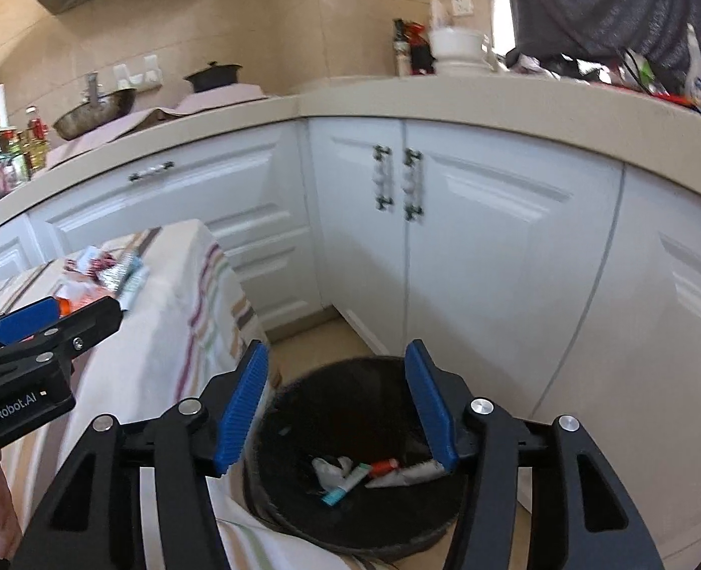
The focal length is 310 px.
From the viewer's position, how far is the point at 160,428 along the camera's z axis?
61 millimetres

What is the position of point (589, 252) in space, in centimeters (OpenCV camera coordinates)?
(25.4, -3.1, 25.6)

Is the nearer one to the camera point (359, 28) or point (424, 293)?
point (424, 293)

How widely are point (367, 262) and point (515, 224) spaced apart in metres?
0.426

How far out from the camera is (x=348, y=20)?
0.681 metres

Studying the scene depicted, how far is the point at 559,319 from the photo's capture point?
31.7cm

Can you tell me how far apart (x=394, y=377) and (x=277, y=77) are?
1.249 m

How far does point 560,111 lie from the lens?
0.658 feet

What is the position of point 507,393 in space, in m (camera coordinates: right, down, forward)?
(0.256, 0.179, 0.437)

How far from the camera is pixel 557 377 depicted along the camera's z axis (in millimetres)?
338

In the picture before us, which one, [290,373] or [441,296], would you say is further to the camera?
[290,373]

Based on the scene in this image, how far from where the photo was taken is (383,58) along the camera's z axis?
791mm

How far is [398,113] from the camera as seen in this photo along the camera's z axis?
16.05 inches

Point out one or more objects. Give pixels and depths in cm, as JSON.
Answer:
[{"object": "beige counter", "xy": [437, 101], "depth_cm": 33.0}, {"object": "wok", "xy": [96, 114], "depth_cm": 55.6}, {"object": "dark pot", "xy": [211, 76], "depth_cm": 74.3}, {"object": "black bin", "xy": [287, 403], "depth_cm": 38.0}, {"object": "striped tablecloth", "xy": [176, 322], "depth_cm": 27.7}]

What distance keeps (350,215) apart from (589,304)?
556 millimetres

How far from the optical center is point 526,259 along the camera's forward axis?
0.340 m

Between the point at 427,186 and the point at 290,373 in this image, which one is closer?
the point at 427,186

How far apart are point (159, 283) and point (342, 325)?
0.846m
